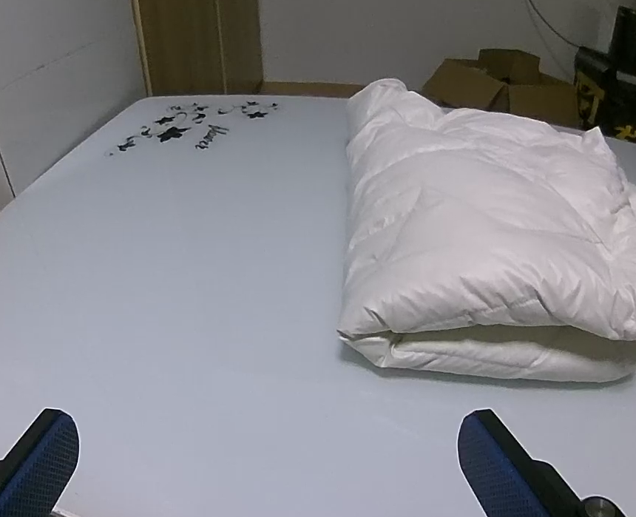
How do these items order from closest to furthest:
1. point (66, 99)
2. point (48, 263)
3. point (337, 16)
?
point (48, 263) < point (66, 99) < point (337, 16)

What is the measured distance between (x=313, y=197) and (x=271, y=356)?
24.8 centimetres

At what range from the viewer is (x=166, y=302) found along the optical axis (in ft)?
1.288

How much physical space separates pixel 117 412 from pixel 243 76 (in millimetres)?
1591

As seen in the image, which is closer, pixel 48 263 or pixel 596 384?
pixel 596 384

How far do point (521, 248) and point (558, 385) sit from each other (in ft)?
0.430

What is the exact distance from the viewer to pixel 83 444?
27.2cm

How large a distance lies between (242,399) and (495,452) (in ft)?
0.831

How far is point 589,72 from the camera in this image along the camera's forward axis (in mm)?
1514

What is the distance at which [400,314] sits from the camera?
0.297 meters

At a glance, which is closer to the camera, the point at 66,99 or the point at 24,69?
the point at 24,69

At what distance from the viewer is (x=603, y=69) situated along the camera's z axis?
4.542ft

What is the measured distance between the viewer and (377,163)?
42.0 centimetres

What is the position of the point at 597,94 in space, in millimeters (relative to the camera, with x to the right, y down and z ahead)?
(1098, -639, 1441)

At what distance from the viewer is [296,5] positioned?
1.725 m

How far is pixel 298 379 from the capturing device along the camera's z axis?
1.088 feet

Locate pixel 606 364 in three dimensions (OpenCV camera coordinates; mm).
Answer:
(226, 78, 294)

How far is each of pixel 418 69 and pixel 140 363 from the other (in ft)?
6.038

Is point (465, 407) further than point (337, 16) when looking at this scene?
No

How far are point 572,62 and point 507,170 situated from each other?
1.831 metres

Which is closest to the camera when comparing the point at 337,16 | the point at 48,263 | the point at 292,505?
the point at 292,505

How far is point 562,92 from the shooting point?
1.427 meters

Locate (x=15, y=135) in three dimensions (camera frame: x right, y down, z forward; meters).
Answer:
(-0.444, -0.191, 0.550)
